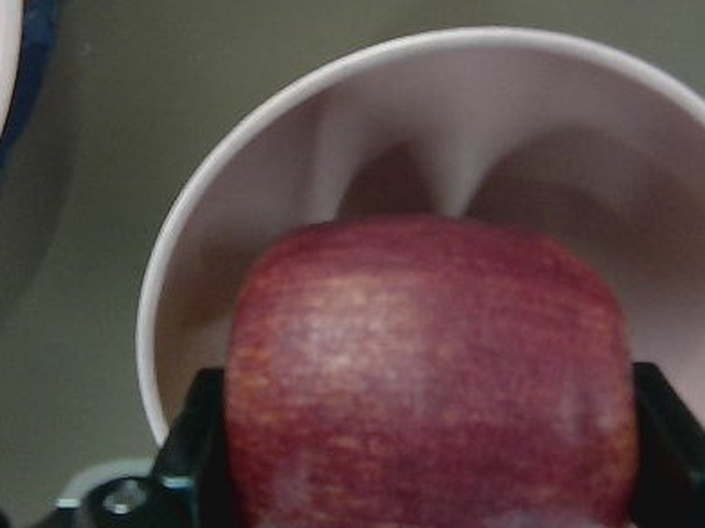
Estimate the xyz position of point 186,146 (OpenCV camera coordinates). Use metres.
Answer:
(-0.038, -0.027, 0.191)

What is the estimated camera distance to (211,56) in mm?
183

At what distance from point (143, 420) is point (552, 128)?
0.125 meters

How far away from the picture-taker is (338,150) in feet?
0.584

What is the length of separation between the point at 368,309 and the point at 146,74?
0.087 meters

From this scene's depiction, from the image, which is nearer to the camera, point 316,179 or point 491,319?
point 491,319

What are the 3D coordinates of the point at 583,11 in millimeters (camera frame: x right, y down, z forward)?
(51, -56, 182)

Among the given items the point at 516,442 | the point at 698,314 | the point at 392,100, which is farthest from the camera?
the point at 698,314

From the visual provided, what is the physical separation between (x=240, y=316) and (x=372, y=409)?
0.091 feet

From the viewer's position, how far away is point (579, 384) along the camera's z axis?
0.426 feet

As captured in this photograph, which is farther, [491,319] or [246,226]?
[246,226]

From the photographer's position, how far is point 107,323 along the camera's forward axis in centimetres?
20.8

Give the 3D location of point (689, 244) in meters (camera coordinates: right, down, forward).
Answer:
(0.078, -0.005, 0.195)

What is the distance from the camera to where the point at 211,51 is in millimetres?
183

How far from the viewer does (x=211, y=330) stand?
18.4 centimetres

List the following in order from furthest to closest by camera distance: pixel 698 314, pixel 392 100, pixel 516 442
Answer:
pixel 698 314, pixel 392 100, pixel 516 442

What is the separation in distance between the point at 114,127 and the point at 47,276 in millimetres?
41

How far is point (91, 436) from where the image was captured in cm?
22.1

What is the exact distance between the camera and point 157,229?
0.199m

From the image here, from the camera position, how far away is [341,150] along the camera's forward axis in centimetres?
17.9

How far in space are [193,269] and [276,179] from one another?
1.00 inches

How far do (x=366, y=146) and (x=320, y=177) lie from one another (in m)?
0.012

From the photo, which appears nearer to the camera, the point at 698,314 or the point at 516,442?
the point at 516,442
